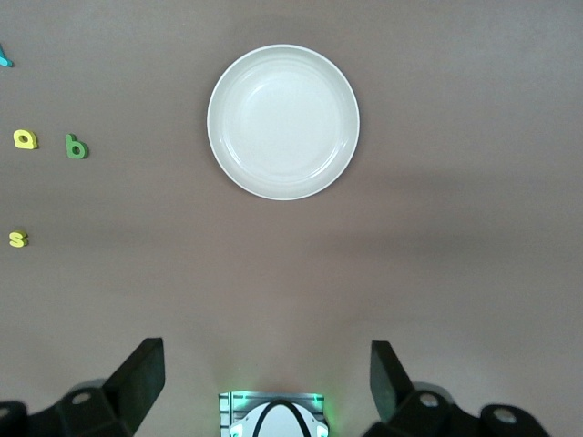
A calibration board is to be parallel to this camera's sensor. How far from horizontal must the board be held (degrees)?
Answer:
20
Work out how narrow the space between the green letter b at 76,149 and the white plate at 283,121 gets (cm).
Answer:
17.3
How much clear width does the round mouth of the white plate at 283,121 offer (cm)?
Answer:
18.7
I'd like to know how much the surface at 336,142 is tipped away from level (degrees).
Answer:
21
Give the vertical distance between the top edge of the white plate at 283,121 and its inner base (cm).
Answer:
1.7
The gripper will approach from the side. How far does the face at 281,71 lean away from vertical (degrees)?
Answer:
81
